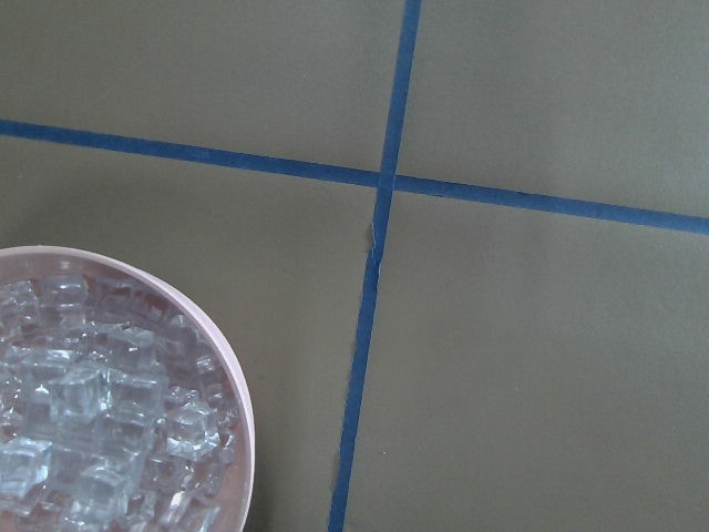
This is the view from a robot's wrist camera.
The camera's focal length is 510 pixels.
lens-to-ice seen at column 191, row 423 distance ... 0.289 m.
the ice seen at column 191, row 423 width, estimated ... 0.027 m.
